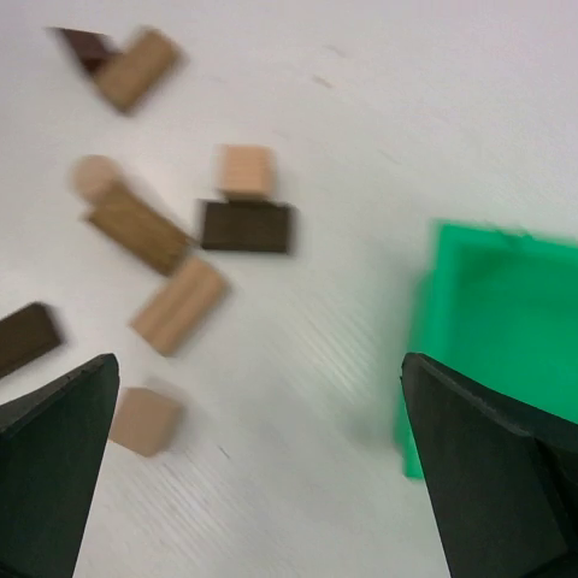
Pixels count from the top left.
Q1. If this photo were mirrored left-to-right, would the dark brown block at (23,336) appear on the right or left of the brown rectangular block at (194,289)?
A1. right

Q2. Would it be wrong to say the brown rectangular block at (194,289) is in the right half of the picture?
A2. yes

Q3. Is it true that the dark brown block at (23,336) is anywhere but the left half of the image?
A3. no

